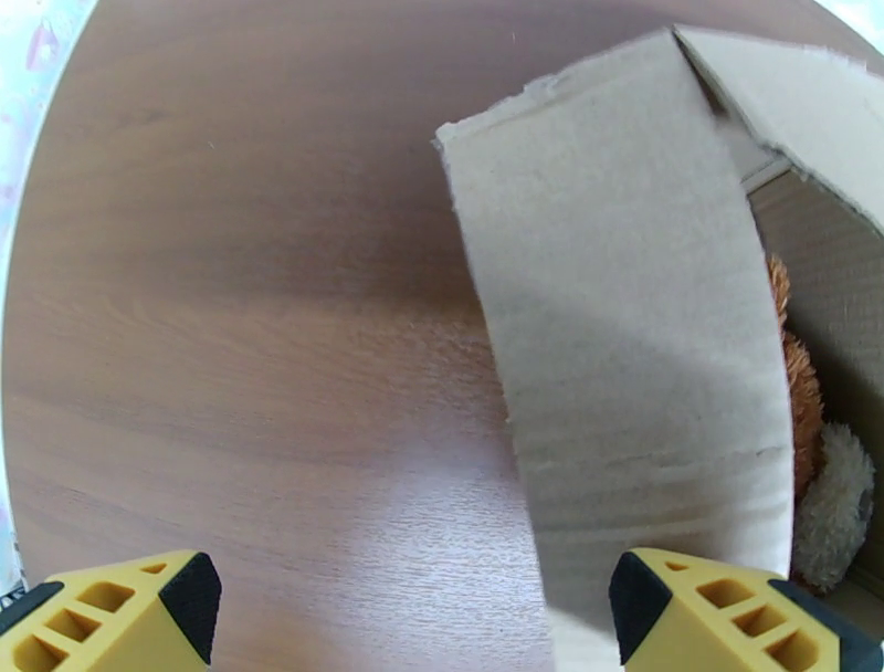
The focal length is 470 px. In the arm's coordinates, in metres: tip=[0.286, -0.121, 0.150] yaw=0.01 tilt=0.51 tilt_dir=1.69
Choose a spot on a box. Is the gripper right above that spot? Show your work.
Box: pixel (621, 192)
Going straight down, the gripper lands at: (438, 450)
Gap right in the image ≈ 0.041 m
Gap up in the image ≈ 0.082 m
Image right, in the arm's axes = (cos(yaw), sin(yaw)) = (cos(0.01), sin(0.01)) = (1.000, 0.010)
Image up, in the arm's axes = (-sin(yaw), cos(yaw)) = (-0.010, 1.000)
Move = gap right × image right + gap up × image up = 0.041 × (1.000, 0.010) + 0.082 × (-0.010, 1.000) = (0.040, 0.082) m
New position = tip + move = (0.286, -0.121) + (0.040, 0.082) = (0.326, -0.039) m
Length of the move = √(0.040² + 0.082²) = 0.091 m
Lined up (within 0.02 m)? 0.091 ≥ 0.02, so no
